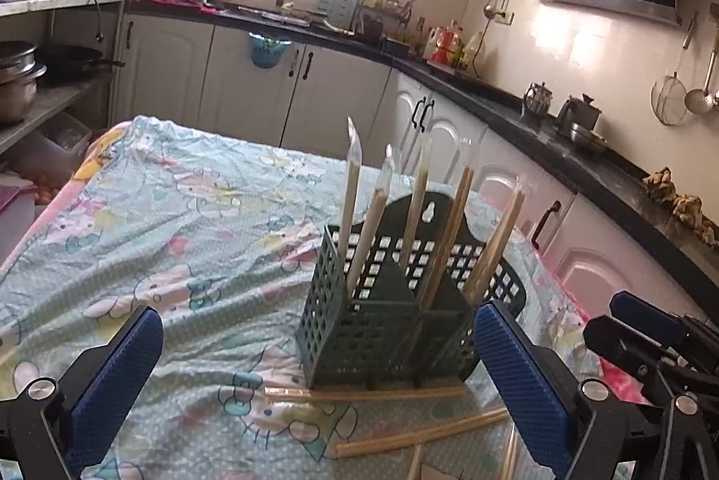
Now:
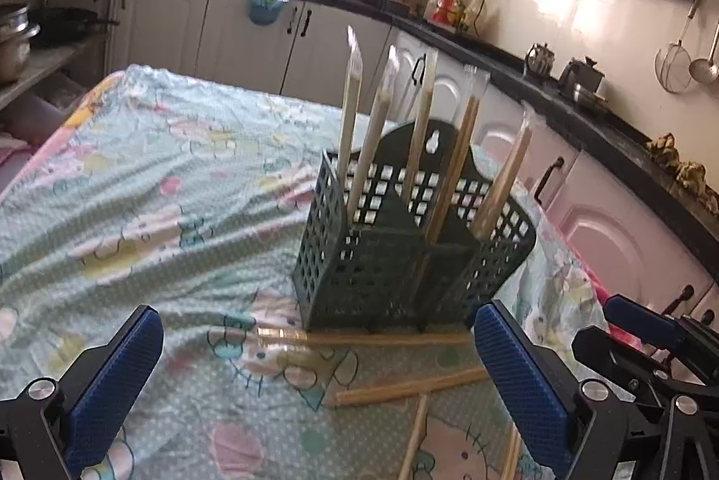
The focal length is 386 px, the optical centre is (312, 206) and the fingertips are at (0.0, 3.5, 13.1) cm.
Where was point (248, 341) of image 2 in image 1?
[256, 399]
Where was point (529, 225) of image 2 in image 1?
[519, 286]
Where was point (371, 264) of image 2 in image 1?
[370, 331]
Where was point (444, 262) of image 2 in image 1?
[438, 325]
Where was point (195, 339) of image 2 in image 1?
[207, 397]
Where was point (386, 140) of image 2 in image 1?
[386, 215]
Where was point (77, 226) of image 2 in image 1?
[90, 285]
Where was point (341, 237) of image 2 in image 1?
[342, 308]
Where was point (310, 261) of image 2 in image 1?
[313, 325]
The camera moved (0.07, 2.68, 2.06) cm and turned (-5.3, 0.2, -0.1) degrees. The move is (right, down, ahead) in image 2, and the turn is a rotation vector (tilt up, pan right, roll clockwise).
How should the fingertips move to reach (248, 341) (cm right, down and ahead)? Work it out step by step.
Match in image 1: (256, 399)
Lens distortion: too large to triangulate
Depth ≈ 26.4 cm
Right of the camera ≈ -4.6 cm
Down from the camera ≈ 9.8 cm
From the fingertips = (right, down, depth) - fingertips = (-4.6, 9.8, 26.4) - (0.0, 3.5, 13.1) = (-4.6, 6.3, 13.3) cm
Would closing now pinch that exact spot? no
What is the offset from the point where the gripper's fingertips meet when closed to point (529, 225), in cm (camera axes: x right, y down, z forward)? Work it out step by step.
Match in image 1: (519, 286)
Lens distortion: too large to triangulate
Depth ≈ 28.5 cm
Right of the camera ≈ 18.0 cm
Down from the camera ≈ 1.6 cm
From the fingertips = (right, down, depth) - fingertips = (18.0, 1.6, 28.5) - (0.0, 3.5, 13.1) = (18.0, -1.9, 15.4) cm
Would closing now pinch that exact spot? no
